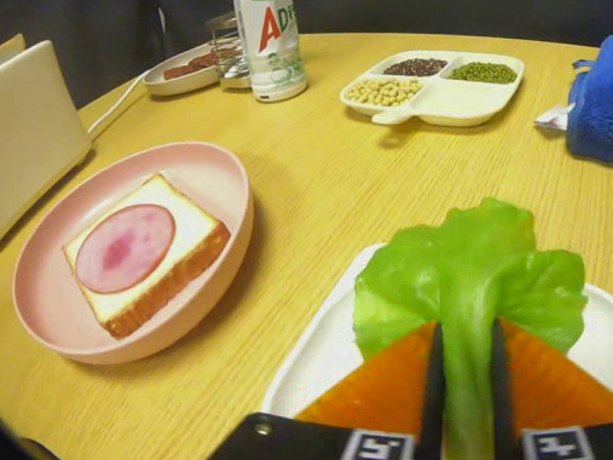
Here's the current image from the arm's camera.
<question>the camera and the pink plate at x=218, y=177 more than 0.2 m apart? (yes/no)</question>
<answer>yes</answer>
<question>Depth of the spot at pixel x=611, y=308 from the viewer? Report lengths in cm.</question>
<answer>12.6 cm</answer>
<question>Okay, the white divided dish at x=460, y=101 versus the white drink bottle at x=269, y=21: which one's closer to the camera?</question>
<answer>the white divided dish</answer>
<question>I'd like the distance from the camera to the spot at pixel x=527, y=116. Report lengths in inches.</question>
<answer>10.4 in</answer>
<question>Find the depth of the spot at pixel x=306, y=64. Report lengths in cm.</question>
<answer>50.3 cm</answer>
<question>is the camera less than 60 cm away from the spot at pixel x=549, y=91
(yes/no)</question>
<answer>yes</answer>
